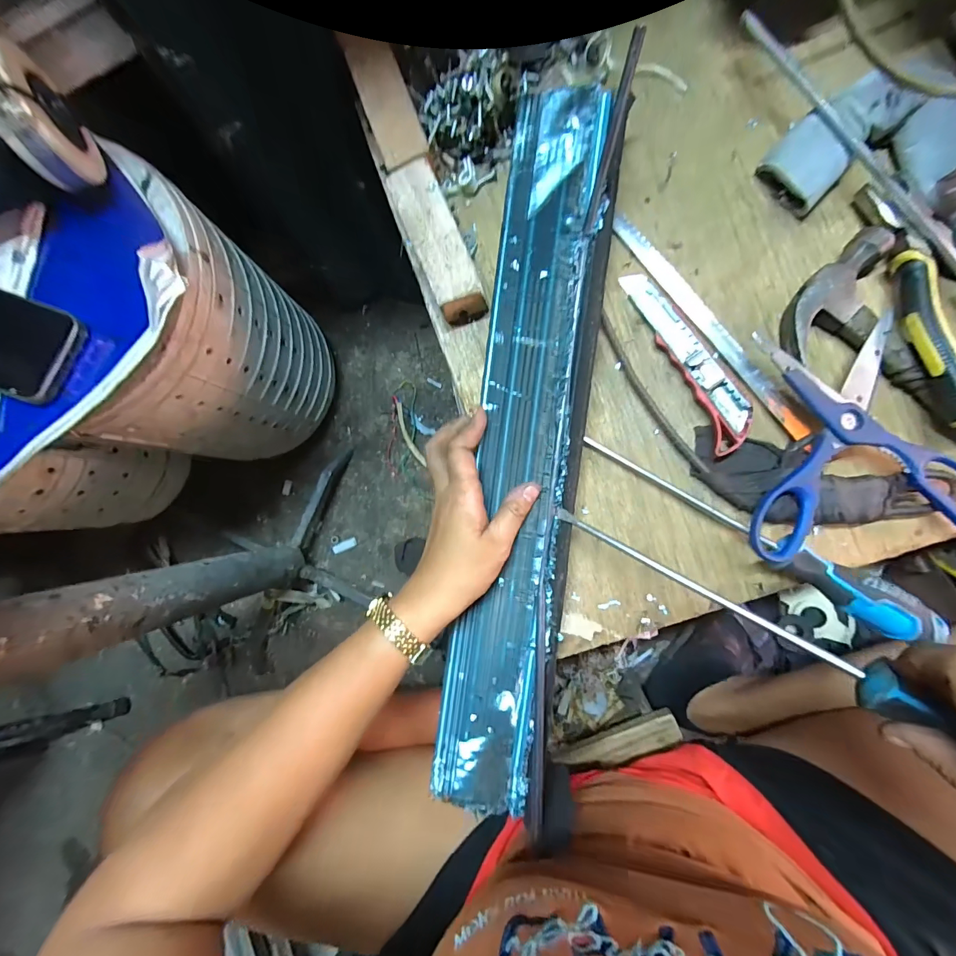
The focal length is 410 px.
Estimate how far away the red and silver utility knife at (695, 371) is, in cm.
32.1
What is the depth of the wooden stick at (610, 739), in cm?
49.2
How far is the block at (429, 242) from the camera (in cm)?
34.5
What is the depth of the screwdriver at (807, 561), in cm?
31.4
